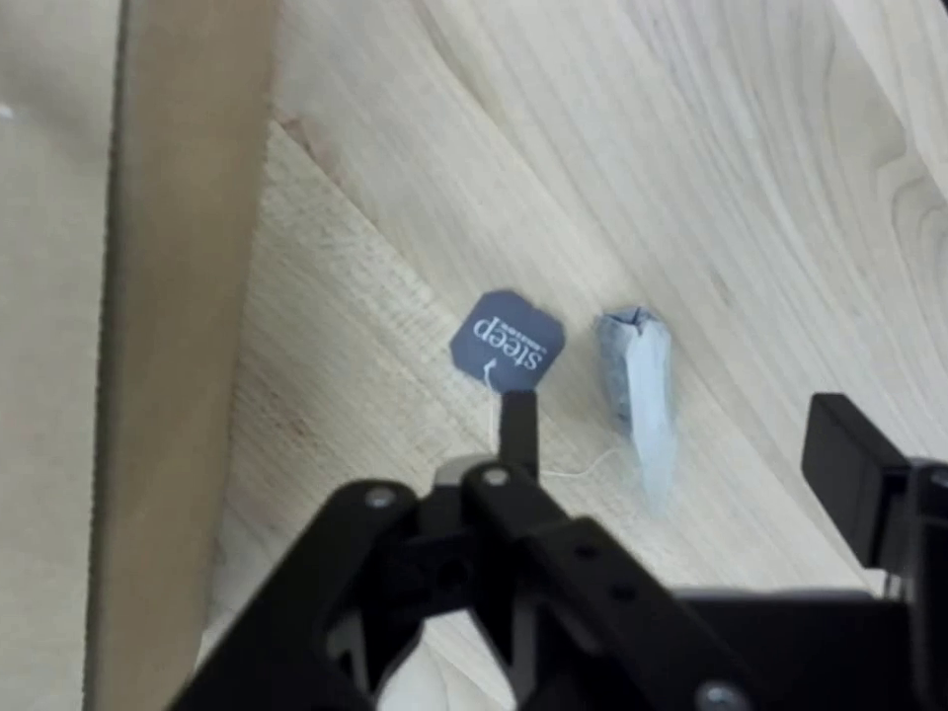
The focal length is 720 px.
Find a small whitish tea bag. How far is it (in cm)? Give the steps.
Pixel: (644, 386)
Opposite edges: (612, 408), (671, 400)
Size in pixels = sqrt((671 - 612)^2 + (408 - 400)^2) = 60 px
Real size ≈ 1.8 cm
Depth = focal length * real size / size in pixels = 720 * 1.8 / 60 = 21.6 cm
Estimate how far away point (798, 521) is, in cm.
24.0
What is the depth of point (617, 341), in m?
0.200
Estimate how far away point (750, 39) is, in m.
0.186
